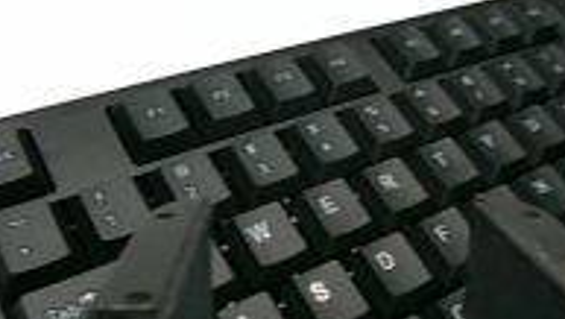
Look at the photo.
Of the two, the point at [446, 74] and the point at [51, 250], the farther is the point at [446, 74].
Measured from the camera, the point at [288, 247] is 14 cm away.
The 3D distance between the point at [504, 42] and the point at [446, 74] comes to 3 cm.
The distance separating the point at [425, 62] and the point at [288, 247] is roughly 8 cm.
The point at [504, 42] sits deeper in the scene than the point at [180, 297], by 14 cm.
